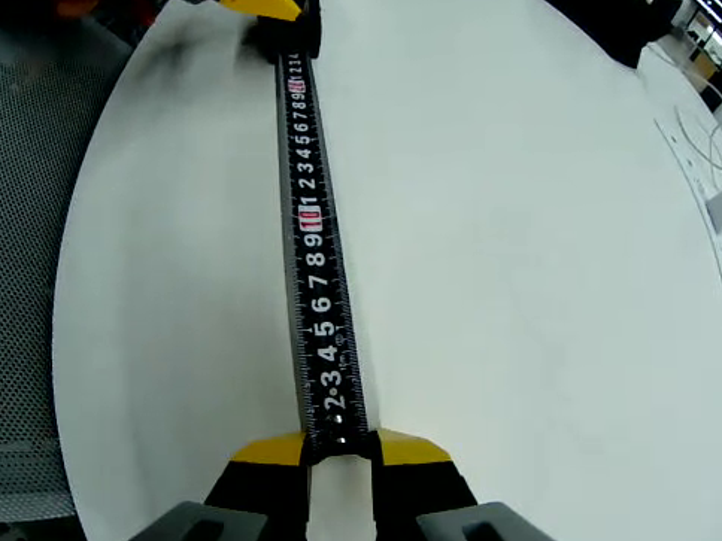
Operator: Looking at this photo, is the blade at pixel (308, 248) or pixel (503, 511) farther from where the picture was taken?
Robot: the blade at pixel (308, 248)
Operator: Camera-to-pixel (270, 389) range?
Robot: around 4.9 inches
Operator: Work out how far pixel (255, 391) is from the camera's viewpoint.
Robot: around 4.9 inches
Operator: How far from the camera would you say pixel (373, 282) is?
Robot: around 5.6 inches
